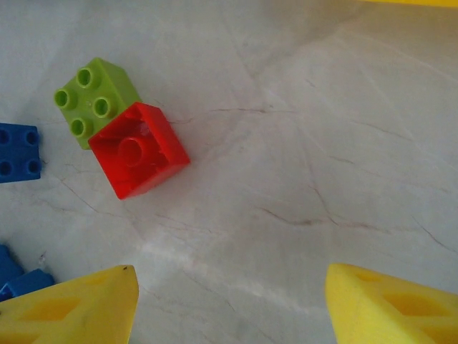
Which side of the blue lego @ (19, 158) needs a block so the green lego @ (101, 91) can't slide sideways into it, left or right, from the camera's view?
right
To make the blue lego @ (19, 158)'s bounding box enclose the green lego @ (101, 91) as well, do you extend it on the left or right side?
right
